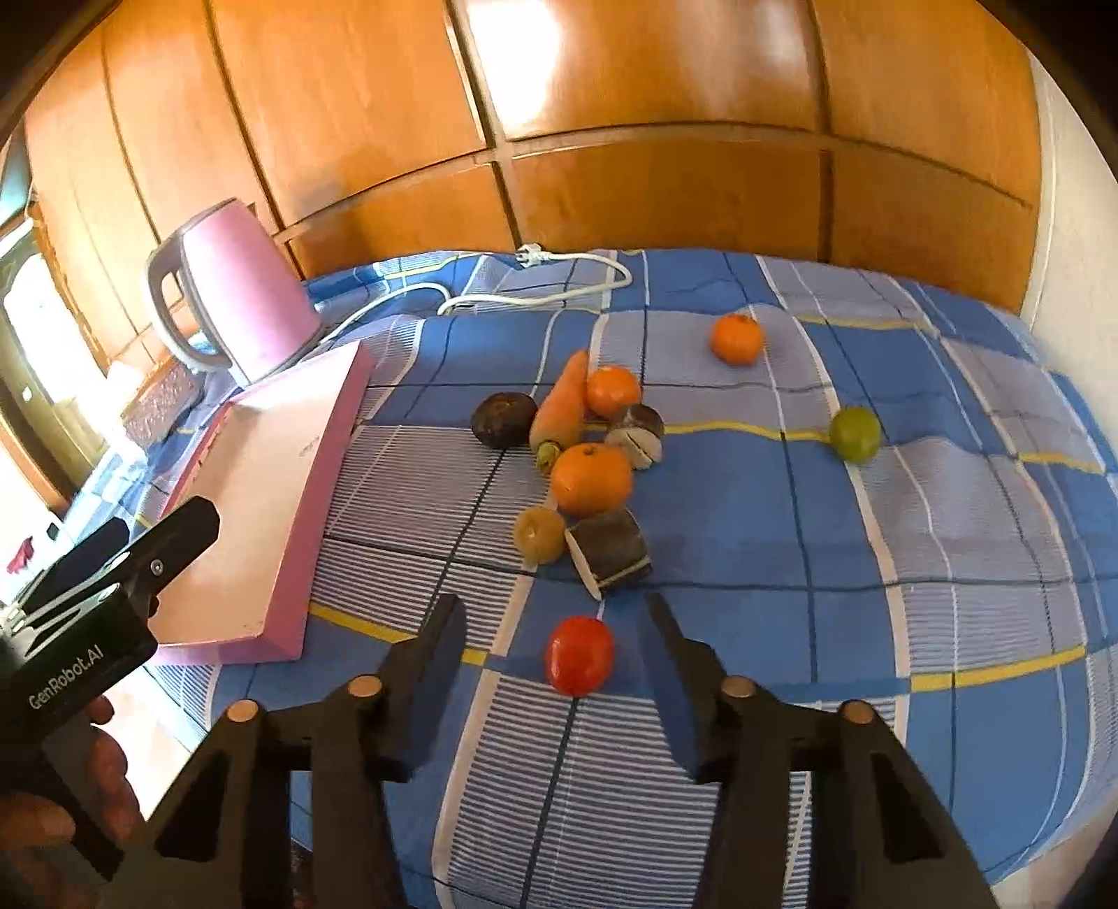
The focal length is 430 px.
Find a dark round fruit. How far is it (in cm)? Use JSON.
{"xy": [502, 418], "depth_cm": 25.8}
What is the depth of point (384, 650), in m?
0.184
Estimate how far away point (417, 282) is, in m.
0.522
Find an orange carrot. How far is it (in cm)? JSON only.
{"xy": [557, 427], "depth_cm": 23.7}
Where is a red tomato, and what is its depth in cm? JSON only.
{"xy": [580, 648], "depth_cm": 15.0}
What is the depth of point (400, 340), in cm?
38.8
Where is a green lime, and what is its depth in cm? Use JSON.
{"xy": [856, 431], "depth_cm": 19.2}
